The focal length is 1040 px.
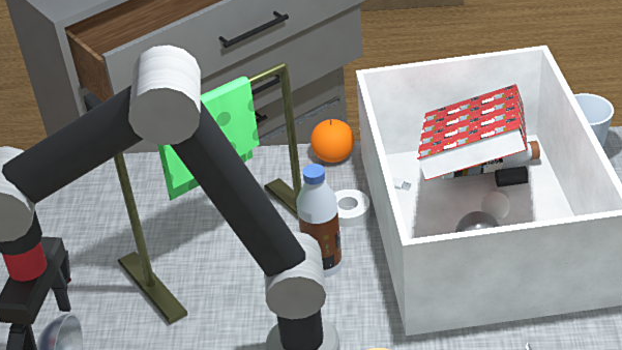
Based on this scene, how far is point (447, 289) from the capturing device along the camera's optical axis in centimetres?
136.9

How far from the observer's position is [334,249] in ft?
4.89

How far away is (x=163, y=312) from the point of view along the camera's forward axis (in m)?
1.47

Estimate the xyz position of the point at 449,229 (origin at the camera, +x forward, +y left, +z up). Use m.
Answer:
(1.568, -0.209, -0.082)

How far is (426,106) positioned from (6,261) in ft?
2.40

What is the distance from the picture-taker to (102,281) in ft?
5.08

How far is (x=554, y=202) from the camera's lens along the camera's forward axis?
1596 mm

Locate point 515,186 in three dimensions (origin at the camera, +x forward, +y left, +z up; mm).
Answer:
(1631, -321, -19)

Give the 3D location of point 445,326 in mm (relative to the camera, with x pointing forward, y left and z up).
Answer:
(1414, -183, -206)

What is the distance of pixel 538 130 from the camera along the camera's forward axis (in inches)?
67.27

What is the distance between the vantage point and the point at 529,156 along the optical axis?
1647mm

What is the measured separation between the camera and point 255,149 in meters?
1.76

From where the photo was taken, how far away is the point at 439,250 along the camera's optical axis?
52.03 inches
